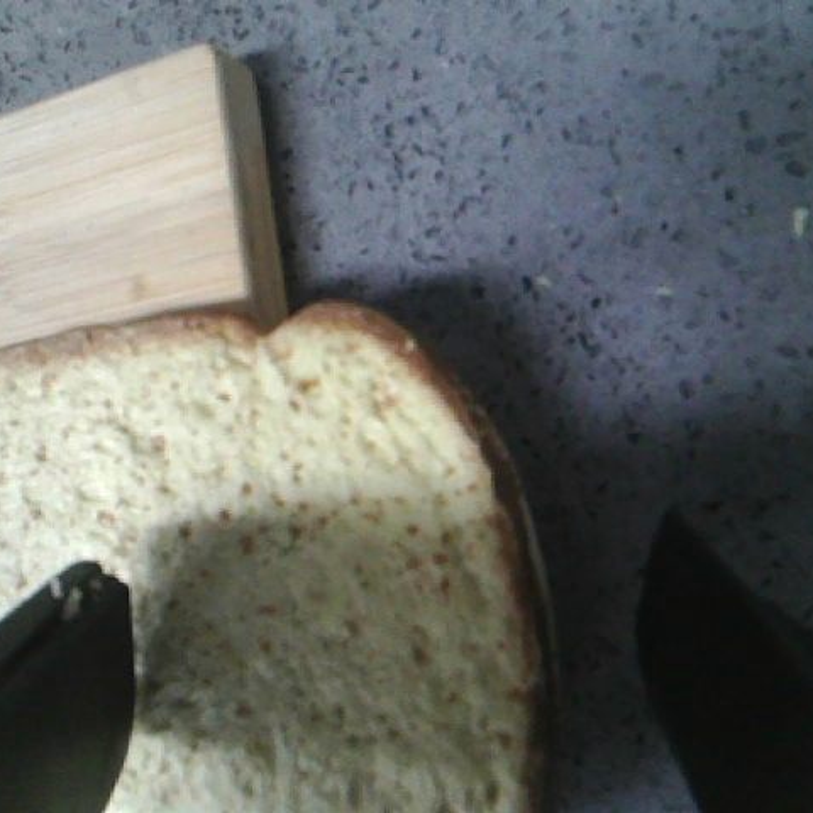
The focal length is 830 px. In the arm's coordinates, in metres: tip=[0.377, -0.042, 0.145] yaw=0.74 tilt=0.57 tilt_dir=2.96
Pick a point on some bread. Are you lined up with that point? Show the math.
Bread: at (297, 495)
Spot straight below the gripper: (392, 611)
Offset right in the picture ≈ -0.015 m
Offset up in the picture ≈ 0.016 m
Picture right, in the arm's axes = (cos(yaw), sin(yaw)) = (cos(0.74), sin(0.74)) = (0.738, 0.674)
Picture up, in the arm's axes = (-sin(yaw), cos(yaw)) = (-0.674, 0.738)
Move = offset right × picture right + offset up × picture up = -0.015 × (0.738, 0.674) + 0.016 × (-0.674, 0.738) = (-0.022, 0.002) m
Goal = tip + move = (0.377, -0.042) + (-0.022, 0.002) = (0.355, -0.040) m
Length of the move = √((-0.022)² + 0.002²) = 0.022 m
Lined up (within 0.02 m)? 0.022 ≥ 0.02, so no
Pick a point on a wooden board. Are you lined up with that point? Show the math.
Wooden board: at (109, 202)
Spot straight below the gripper: (392, 611)
Offset right in the picture ≈ -0.061 m
Offset up in the picture ≈ 0.072 m
Picture right, in the arm's axes = (cos(yaw), sin(yaw)) = (cos(0.74), sin(0.74)) = (0.738, 0.674)
Picture up, in the arm's axes = (-sin(yaw), cos(yaw)) = (-0.674, 0.738)
Move = offset right × picture right + offset up × picture up = -0.061 × (0.738, 0.674) + 0.072 × (-0.674, 0.738) = (-0.094, 0.012) m
Goal = tip + move = (0.377, -0.042) + (-0.094, 0.012) = (0.283, -0.030) m
Length of the move = √((-0.094)² + 0.012²) = 0.095 m
Lined up (within 0.02 m)? 0.095 ≥ 0.02, so no
